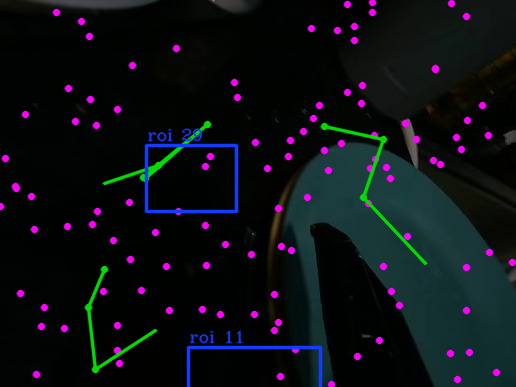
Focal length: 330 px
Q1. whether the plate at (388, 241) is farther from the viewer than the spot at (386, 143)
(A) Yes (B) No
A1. (B) No

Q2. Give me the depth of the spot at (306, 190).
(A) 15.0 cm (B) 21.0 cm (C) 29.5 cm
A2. (A) 15.0 cm

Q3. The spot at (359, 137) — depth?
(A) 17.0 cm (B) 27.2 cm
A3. (B) 27.2 cm

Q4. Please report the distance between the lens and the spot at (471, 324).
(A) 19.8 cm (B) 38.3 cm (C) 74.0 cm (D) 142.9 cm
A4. (A) 19.8 cm

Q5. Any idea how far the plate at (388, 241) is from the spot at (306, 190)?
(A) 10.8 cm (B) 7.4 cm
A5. (B) 7.4 cm

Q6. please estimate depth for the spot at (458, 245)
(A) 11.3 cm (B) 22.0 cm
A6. (B) 22.0 cm

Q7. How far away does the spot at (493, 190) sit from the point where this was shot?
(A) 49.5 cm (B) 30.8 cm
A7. (A) 49.5 cm

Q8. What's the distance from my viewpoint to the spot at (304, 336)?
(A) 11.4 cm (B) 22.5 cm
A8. (A) 11.4 cm

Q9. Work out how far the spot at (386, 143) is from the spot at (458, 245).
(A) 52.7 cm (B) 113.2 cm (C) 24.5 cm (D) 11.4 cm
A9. (D) 11.4 cm

